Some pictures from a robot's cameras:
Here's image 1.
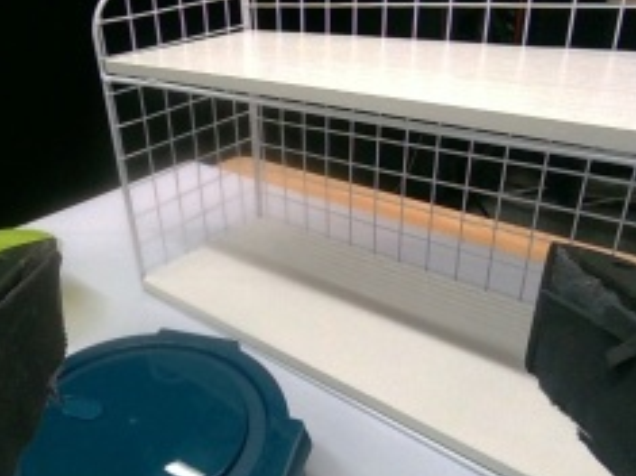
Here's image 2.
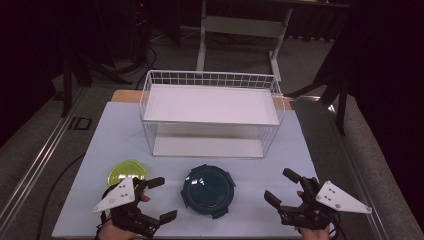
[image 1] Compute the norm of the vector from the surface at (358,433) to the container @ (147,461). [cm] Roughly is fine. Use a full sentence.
The 3D distance between the surface at (358,433) and the container @ (147,461) comes to 15 centimeters.

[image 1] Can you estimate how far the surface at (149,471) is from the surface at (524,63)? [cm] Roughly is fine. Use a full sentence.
The distance separating the surface at (524,63) and the surface at (149,471) is roughly 29 centimeters.

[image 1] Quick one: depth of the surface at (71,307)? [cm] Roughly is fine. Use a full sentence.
By my estimate, the surface at (71,307) is 48 centimeters from the camera.

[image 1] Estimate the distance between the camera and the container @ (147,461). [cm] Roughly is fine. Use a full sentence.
The distance from the camera to the container @ (147,461) is 25 centimeters.

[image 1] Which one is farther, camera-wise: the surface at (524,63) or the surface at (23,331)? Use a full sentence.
Between the surface at (524,63) and the surface at (23,331), the object deeper in the scene is the surface at (524,63).

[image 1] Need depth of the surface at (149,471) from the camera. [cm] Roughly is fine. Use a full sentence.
Seen from the camera, the surface at (149,471) lies at a depth of 24 centimeters.

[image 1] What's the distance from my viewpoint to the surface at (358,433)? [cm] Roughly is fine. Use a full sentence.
The distance between the lens and the surface at (358,433) is 36 centimeters.

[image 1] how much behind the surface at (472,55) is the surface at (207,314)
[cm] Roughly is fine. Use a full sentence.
The offset in depth of the surface at (207,314) relative to the surface at (472,55) is 7 centimeters.

